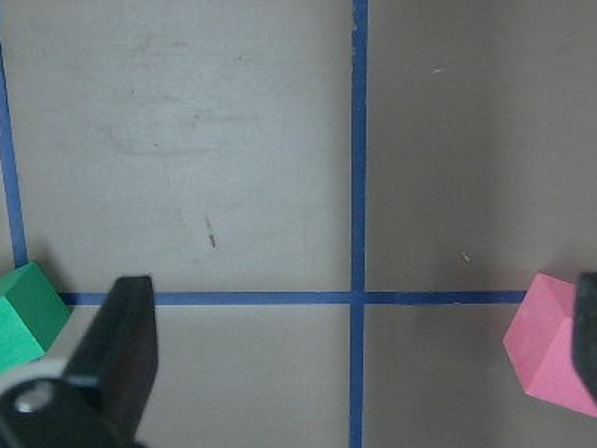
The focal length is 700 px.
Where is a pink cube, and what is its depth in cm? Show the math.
Location: (536, 340)
Opposite edges: (532, 283), (558, 404)
Span in the image = √((558 − 532)² + (404 − 283)²) = 124 px
Physical span ≈ 8.0 cm
Depth = focal length × physical span / span in the image = 700 × 8.0 / 124 = 45.2 cm
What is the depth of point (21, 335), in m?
0.451
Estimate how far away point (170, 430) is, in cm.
52.4
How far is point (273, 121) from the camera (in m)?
0.463
